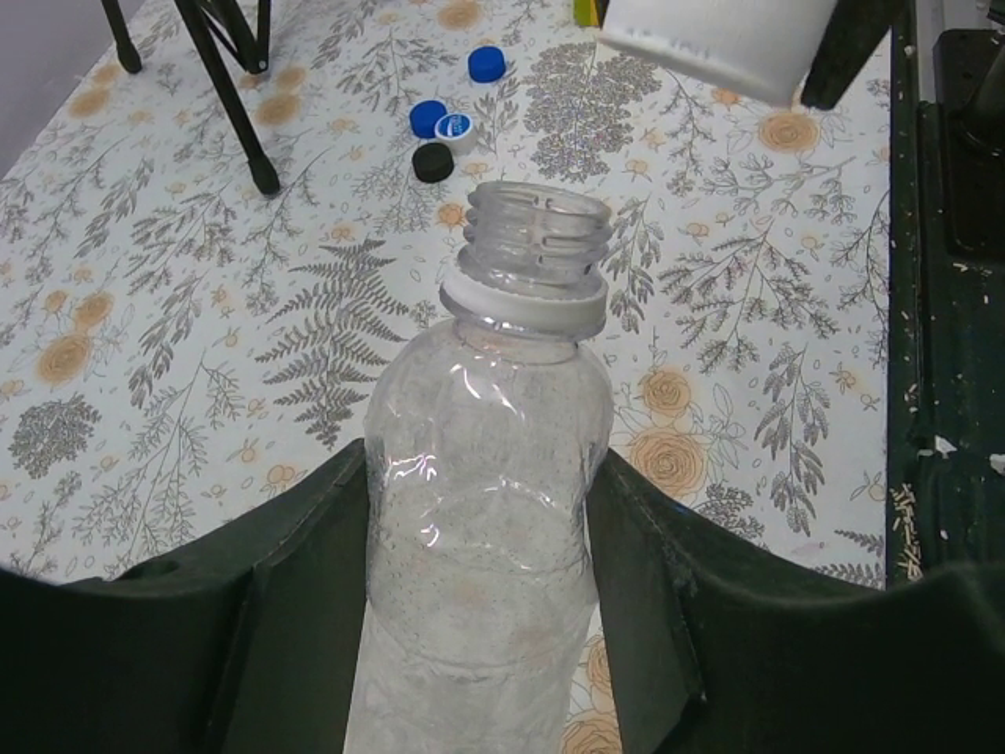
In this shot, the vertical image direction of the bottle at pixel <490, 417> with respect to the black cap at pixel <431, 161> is down.
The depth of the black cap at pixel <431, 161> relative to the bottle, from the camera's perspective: farther.
